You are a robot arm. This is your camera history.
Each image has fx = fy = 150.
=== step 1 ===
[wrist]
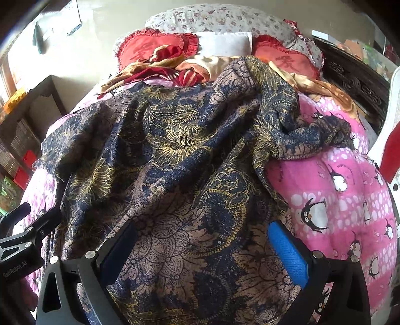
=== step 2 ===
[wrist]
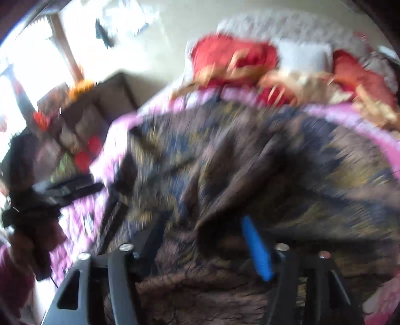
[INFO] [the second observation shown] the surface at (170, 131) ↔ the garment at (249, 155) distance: 14.1 cm
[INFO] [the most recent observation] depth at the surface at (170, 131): 24.3 cm
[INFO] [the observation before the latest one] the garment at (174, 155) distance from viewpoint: 22.1 cm
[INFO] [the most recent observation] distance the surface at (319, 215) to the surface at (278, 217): 4.2 cm
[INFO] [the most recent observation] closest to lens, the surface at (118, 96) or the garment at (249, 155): the garment at (249, 155)
